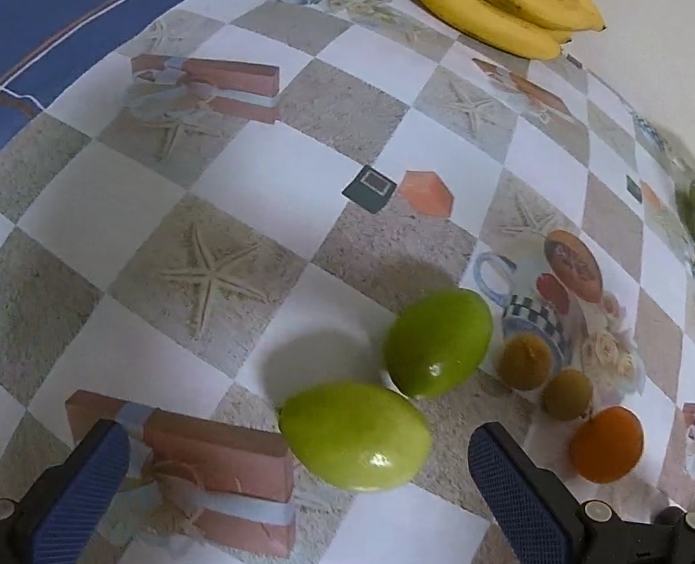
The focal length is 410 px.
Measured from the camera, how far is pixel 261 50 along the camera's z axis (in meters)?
0.223

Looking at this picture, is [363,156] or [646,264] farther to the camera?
[646,264]

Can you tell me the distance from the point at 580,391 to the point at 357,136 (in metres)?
0.173

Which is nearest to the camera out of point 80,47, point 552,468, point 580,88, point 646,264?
point 552,468

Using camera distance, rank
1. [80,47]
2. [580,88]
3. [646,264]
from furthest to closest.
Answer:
1. [580,88]
2. [646,264]
3. [80,47]

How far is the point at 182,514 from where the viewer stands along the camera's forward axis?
0.415 feet

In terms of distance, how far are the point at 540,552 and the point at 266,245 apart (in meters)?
0.154

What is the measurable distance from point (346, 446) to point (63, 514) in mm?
87

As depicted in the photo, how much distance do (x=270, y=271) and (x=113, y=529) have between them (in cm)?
12.6

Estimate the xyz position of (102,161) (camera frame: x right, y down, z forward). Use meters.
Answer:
(-0.120, -0.062, 0.171)

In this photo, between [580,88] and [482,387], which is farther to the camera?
[580,88]

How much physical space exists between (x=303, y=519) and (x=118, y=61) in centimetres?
26.8

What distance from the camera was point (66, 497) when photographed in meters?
0.061

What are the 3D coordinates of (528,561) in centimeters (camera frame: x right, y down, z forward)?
(4.3, 6.1, 6.9)

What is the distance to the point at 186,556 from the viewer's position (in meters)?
0.121

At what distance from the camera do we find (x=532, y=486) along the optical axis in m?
0.077

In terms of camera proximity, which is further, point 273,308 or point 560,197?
point 560,197

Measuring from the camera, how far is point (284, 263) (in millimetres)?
176

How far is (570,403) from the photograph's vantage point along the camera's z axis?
169mm

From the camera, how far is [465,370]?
5.97 inches

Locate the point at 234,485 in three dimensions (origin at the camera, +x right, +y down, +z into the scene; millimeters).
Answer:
(-41, 77, 137)

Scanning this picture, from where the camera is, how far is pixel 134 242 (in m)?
0.161

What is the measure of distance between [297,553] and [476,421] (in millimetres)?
96
